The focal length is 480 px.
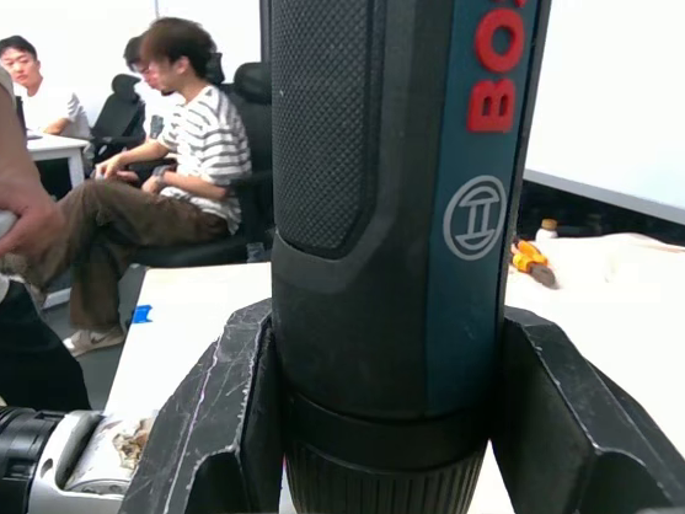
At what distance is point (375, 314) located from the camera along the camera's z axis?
6.3 centimetres

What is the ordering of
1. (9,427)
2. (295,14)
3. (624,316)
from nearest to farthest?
(295,14), (9,427), (624,316)

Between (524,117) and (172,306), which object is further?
(172,306)

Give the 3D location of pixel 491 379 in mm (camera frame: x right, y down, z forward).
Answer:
(23, 19, 75)

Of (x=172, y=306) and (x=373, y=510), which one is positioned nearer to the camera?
(x=373, y=510)

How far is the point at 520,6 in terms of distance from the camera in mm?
58

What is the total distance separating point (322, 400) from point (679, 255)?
2.067ft

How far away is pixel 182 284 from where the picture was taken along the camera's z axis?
595 millimetres

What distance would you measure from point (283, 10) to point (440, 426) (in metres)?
0.06

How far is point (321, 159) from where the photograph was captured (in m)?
0.06

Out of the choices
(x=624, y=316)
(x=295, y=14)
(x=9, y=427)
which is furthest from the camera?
(x=624, y=316)

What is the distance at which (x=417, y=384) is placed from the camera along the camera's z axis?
0.07 metres

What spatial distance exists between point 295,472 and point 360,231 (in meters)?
0.05

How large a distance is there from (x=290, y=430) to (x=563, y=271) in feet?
2.10

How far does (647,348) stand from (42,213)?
2.175 ft

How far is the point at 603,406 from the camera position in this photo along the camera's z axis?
6.1cm

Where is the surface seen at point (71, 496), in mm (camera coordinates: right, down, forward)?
(-115, 102, 205)

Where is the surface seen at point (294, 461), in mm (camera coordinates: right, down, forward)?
(-8, 35, 83)

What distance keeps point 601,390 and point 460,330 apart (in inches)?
0.77

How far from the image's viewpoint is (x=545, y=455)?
6.4cm

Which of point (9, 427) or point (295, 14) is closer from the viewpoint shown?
point (295, 14)

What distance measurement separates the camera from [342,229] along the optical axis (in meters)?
0.06

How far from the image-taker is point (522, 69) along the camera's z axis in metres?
0.06
